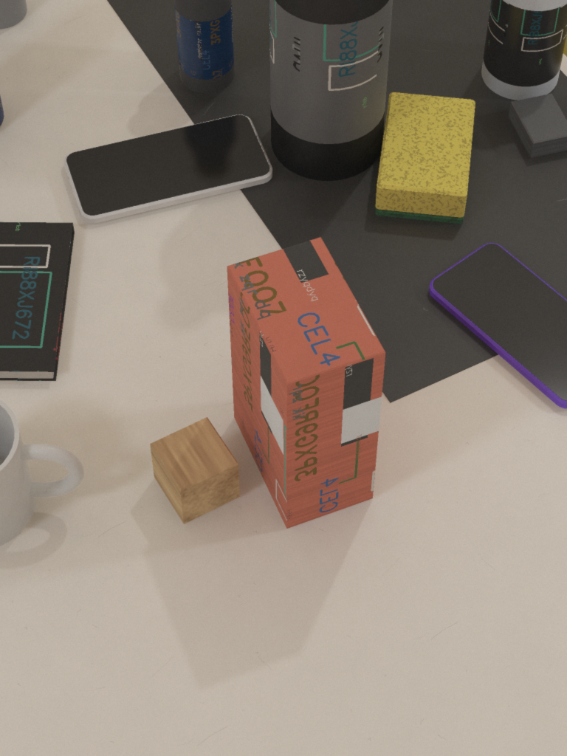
> Can you measure the block at pixel (540,125) to the sponge at pixel (425,158)? [cm]
10.7 cm
> Looking at this photo, what's the depth of the sponge at pixel (425,158)? [cm]
114.2 cm
> How far are the spot at (77,60) and the phone at pixel (167,168) from each other? [cm]
15.5 cm
> Is the spot at (191,40) more distant from the camera than 53 cm?
yes
